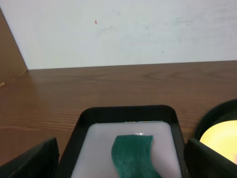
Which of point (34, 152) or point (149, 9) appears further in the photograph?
point (149, 9)

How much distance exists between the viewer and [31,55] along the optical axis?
658 millimetres

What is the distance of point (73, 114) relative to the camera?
1.307ft

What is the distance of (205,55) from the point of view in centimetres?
55.3

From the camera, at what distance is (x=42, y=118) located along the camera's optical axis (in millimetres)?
400

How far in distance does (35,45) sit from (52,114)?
1.188 ft

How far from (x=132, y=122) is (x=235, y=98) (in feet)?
0.834

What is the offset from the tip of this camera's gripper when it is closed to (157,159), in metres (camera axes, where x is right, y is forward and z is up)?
(0.062, 0.165, -0.081)

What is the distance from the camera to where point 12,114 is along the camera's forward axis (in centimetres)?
43.0

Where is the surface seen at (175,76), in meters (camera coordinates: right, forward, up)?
(0.177, 0.493, 0.037)

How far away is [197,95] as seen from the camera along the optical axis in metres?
0.399

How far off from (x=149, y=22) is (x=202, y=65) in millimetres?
233

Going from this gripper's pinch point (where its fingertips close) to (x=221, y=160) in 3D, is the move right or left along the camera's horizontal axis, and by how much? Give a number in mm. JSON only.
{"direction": "right", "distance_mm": 42}

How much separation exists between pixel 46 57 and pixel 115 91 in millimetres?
368

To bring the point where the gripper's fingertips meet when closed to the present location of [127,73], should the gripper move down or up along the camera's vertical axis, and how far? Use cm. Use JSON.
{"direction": "up", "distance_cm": 8.6}

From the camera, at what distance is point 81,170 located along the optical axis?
0.261m

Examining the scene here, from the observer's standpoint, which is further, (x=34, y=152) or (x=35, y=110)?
(x=35, y=110)

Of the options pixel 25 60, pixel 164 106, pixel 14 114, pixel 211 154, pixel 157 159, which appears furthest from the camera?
pixel 25 60

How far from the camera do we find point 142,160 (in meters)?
0.236

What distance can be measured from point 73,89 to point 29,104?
0.130m

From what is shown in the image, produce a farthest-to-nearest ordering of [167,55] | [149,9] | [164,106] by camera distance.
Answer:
[167,55], [149,9], [164,106]

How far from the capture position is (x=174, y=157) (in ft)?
0.845

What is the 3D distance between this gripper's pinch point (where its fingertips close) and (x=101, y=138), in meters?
0.230

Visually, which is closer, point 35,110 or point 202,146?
point 202,146

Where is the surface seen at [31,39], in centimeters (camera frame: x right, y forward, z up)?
(-33.4, 62.1, 19.1)

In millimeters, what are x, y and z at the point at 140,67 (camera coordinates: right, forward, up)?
(83, 590, 81)

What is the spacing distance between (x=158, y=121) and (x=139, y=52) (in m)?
0.321
